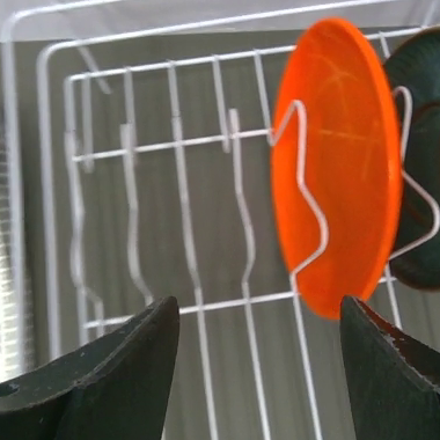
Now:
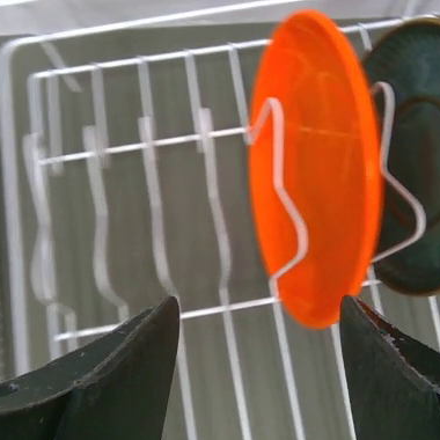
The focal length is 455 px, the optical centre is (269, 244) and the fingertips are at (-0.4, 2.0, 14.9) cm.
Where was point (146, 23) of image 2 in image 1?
[174, 30]
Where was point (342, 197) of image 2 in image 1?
[362, 193]
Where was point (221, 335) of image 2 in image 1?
[242, 327]
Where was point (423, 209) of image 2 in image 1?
[439, 207]
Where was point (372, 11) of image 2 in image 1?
[392, 20]
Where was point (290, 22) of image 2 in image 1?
[315, 28]
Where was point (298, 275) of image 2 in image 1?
[317, 270]
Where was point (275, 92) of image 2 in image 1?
[299, 94]
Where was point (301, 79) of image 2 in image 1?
[324, 83]
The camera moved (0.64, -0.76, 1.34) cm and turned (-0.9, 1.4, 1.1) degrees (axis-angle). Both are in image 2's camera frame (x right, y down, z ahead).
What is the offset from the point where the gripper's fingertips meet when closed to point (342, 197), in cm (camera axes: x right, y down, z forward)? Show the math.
Match in image 1: (362, 193)
Lens distortion: small
Corrected for the turn = (362, 193) rotated by (0.9, -1.4, -1.1) degrees = (350, 184)
Parallax in y = 184 - 197 = -13 px
Pixels from centre = 184 - 244 = -60 px
Depth = (focal length × move down - pixels from centre × move ahead) / parallax = (455 × (-0.76) - (-60) × 1.34) / (-13) = (-345.8 - (-80.4)) / (-13) = -265.4 / (-13) = 20.4 cm
Right of the camera = (x - centre x) × depth / focal length = (342 - 269) × 20.4 / 455 = 3.3 cm
Down from the camera = (y - centre y) × depth / focal length = (197 - 244) × 20.4 / 455 = -2.1 cm
From the fingertips = (right, down, depth) - fingertips = (3.3, -2.1, 20.4) - (-0.4, 2.0, 14.9) = (3.7, -4.1, 5.5) cm
If I closed now, would that point be between the fingertips? no
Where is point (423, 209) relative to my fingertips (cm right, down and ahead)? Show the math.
Match in image 1: (439, 207)
Lens distortion: small
Corrected for the turn = (439, 207) rotated by (0.9, -1.4, -1.1) degrees = (426, 197)
Parallax in y = 197 - 209 = -12 px
Pixels from centre = 197 - 244 = -47 px
Depth = (focal length × move down - pixels from centre × move ahead) / parallax = (455 × (-0.76) - (-47) × 1.34) / (-12) = (-345.8 - (-62.98)) / (-12) = -282.82 / (-12) = 23.6 cm
Right of the camera = (x - centre x) × depth / focal length = (423 - 269) × 23.6 / 455 = 8.0 cm
Down from the camera = (y - centre y) × depth / focal length = (209 - 244) × 23.6 / 455 = -1.8 cm
From the fingertips = (right, down, depth) - fingertips = (8.0, -1.8, 23.6) - (-0.4, 2.0, 14.9) = (8.4, -3.8, 8.7) cm
If I closed now, would that point be between the fingertips? no
